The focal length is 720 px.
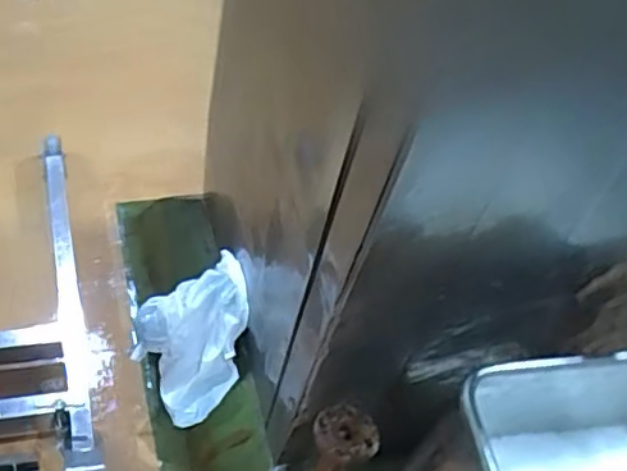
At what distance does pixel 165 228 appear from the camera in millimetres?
1856

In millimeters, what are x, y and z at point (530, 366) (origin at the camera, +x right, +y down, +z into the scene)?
(276, 176, 997)

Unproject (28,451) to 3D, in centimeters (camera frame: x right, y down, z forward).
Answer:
(-60.6, 46.0, 142.7)

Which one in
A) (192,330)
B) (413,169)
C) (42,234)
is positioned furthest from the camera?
(42,234)

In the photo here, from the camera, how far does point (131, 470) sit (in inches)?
57.19

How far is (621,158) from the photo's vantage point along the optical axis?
0.91 meters

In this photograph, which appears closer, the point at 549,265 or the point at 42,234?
the point at 549,265

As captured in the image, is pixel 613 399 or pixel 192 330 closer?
pixel 613 399

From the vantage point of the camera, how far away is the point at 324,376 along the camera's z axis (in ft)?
3.89

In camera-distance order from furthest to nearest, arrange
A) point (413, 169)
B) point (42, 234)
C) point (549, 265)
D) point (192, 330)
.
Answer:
point (42, 234) → point (192, 330) → point (549, 265) → point (413, 169)

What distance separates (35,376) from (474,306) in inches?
39.42

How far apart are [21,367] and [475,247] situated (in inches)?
41.62

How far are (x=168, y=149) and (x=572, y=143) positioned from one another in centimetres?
130.7

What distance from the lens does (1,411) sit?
4.445ft

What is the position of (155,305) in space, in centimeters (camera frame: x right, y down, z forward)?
(-32.7, 14.4, 144.6)

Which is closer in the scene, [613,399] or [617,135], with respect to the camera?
[617,135]

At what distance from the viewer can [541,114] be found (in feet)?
2.79

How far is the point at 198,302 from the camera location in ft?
4.62

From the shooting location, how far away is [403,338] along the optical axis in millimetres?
1137

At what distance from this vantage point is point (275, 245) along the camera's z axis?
1394 mm

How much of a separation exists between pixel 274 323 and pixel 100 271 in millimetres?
557

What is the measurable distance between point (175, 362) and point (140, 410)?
0.20m

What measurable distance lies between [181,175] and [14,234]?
0.47m
